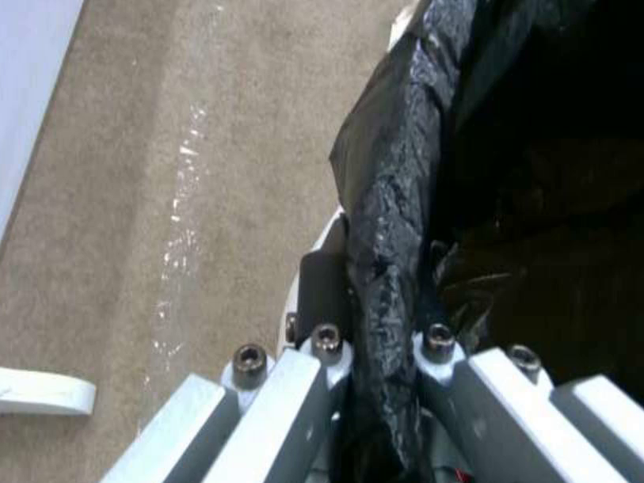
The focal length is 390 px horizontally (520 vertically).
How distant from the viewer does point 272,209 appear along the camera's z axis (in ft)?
1.883

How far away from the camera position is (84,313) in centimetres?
46.9

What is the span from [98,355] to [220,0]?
1.660 ft

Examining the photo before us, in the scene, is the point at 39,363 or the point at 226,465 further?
the point at 39,363

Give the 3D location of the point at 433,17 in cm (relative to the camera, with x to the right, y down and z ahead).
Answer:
(3.1, -4.7, 10.9)

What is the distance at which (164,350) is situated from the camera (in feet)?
1.555

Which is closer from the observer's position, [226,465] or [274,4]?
[226,465]

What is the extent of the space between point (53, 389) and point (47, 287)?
0.118m

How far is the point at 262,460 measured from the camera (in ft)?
0.217

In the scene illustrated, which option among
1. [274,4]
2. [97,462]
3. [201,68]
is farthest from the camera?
[274,4]

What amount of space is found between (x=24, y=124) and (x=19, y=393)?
0.263 meters

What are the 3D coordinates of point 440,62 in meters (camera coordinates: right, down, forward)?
(0.033, -0.038, 0.109)

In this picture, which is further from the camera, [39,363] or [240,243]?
[240,243]

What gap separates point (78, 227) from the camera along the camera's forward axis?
50.5cm

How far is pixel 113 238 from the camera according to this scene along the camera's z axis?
0.509 m

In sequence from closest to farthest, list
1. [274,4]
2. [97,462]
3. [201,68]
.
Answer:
[97,462]
[201,68]
[274,4]

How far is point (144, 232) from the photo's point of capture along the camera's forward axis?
52.1 centimetres

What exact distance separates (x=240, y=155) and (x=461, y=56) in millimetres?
513

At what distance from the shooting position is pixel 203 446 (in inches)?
2.98

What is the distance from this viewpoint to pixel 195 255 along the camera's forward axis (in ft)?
1.722

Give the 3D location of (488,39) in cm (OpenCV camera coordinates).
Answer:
(6.0, -5.4, 13.9)

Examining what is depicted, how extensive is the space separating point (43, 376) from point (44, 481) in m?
0.085

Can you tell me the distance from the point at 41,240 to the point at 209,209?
0.687 feet
